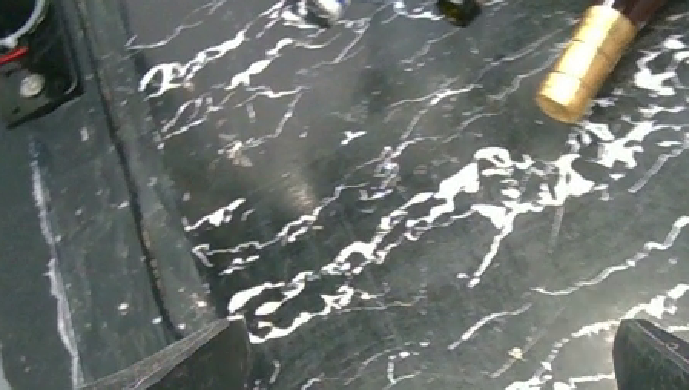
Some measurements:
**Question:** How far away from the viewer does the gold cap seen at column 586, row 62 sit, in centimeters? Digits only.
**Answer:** 36.2

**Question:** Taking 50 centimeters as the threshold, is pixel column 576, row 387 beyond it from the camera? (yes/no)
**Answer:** no

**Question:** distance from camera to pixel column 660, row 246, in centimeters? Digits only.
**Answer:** 35.9

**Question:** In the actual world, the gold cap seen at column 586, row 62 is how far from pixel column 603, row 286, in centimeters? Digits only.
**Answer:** 12.7

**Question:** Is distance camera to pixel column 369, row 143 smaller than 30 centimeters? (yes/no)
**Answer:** no

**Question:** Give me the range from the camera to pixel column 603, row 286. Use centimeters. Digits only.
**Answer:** 36.2

